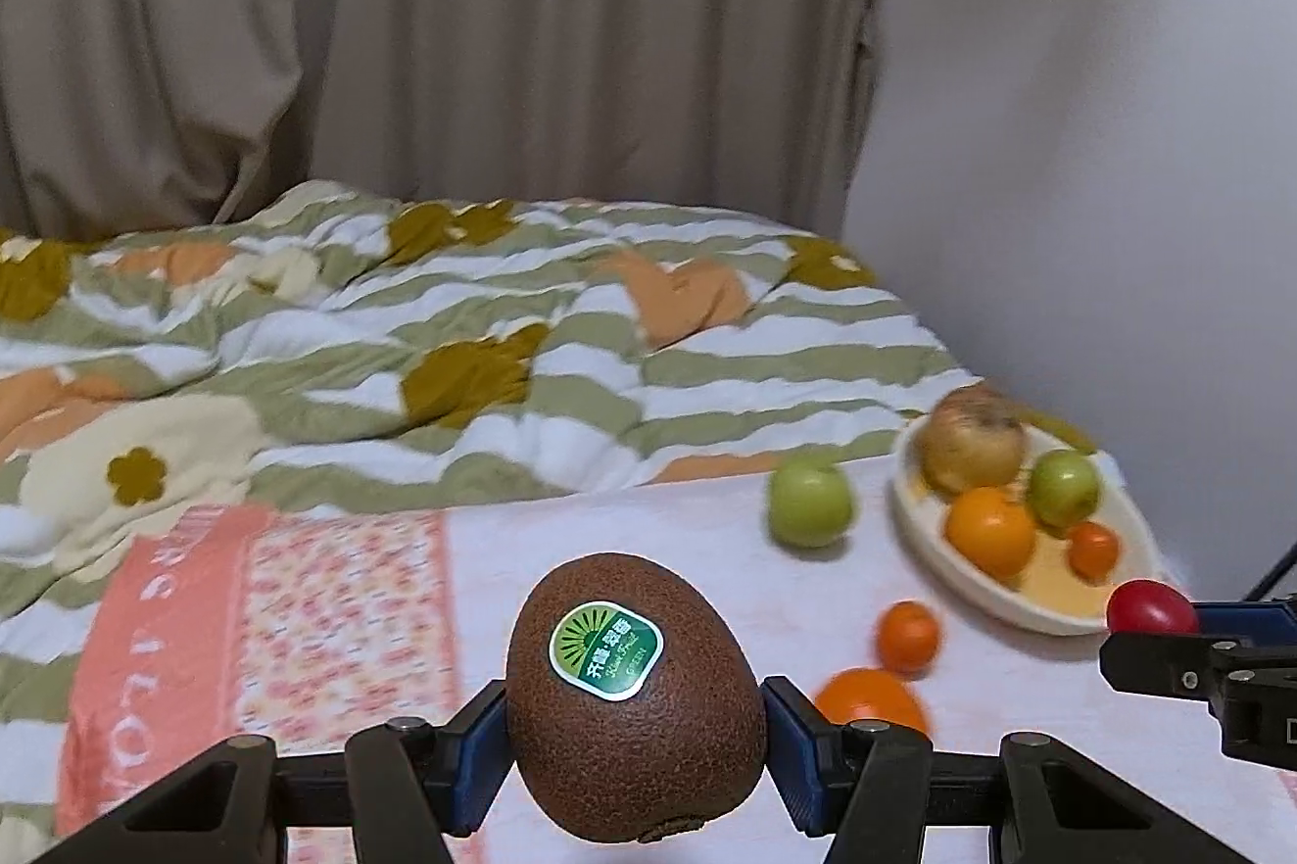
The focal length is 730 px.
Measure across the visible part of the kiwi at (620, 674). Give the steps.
Real size ~ 5.8 cm
Endpoints: (581, 557), (674, 835)
Size in pixels = sqrt((674 - 581)**2 + (835 - 557)**2) = 293 px
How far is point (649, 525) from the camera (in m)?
0.41
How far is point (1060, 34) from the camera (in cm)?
77.1
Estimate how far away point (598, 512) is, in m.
0.42
